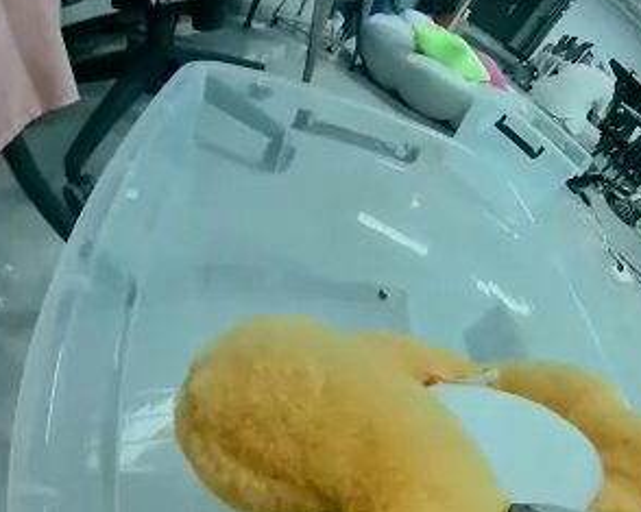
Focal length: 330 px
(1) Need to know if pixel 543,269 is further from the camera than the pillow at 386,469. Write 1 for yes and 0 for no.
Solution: 1
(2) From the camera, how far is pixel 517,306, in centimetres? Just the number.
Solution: 35.2
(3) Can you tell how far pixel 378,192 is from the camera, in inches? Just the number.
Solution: 19.3
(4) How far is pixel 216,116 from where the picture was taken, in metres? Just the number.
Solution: 0.395
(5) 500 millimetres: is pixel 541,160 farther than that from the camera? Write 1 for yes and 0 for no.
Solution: 1
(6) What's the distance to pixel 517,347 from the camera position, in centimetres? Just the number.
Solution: 33.1
